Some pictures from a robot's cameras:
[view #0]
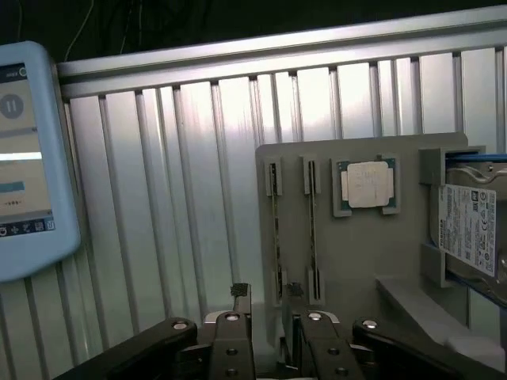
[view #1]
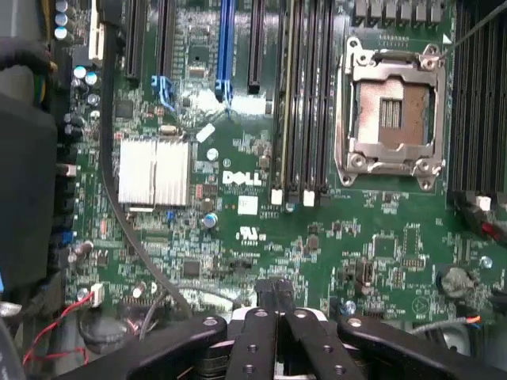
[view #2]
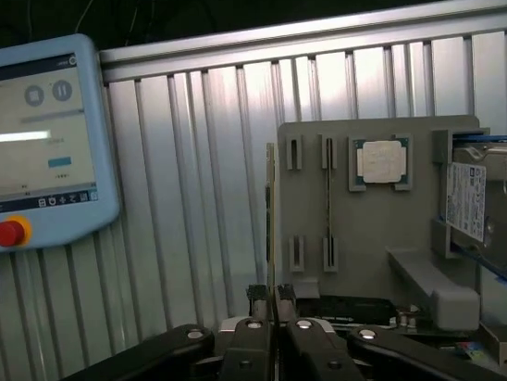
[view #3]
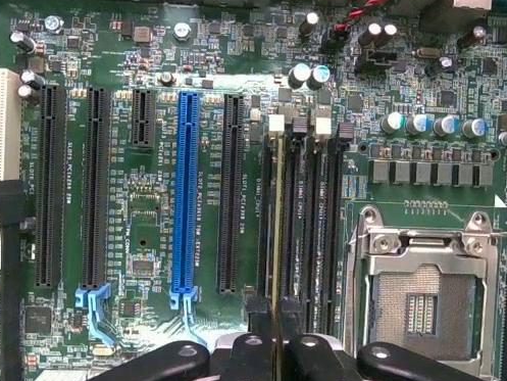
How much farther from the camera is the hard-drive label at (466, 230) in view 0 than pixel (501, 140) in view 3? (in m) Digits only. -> 0.045
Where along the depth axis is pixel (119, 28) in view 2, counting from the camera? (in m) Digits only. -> 1.226
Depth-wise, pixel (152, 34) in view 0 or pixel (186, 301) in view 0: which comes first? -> pixel (186, 301) in view 0
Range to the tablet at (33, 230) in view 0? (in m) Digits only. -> 0.306
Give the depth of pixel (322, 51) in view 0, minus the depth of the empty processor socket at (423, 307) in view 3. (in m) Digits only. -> 0.115
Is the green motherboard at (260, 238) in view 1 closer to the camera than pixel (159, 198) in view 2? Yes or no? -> yes
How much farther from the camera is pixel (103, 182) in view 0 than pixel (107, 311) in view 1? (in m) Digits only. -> 0.121
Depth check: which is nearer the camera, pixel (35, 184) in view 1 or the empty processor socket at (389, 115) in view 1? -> pixel (35, 184) in view 1
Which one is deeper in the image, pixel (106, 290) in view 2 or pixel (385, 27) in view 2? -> pixel (106, 290) in view 2
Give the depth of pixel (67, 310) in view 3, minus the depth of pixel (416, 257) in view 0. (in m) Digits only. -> -0.128
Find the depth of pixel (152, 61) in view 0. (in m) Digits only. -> 0.315
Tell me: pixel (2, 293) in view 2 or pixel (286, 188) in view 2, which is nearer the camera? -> pixel (286, 188) in view 2
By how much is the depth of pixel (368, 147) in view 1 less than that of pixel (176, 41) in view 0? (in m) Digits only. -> 0.900
